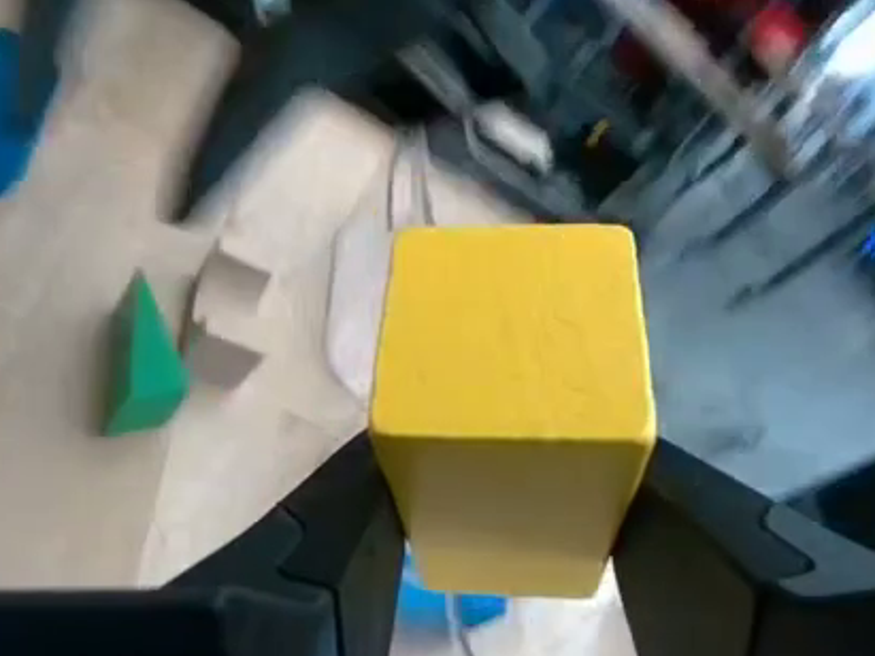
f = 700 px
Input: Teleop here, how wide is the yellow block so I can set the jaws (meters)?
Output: 0.031 metres.
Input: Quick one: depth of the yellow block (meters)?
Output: 0.078 metres.
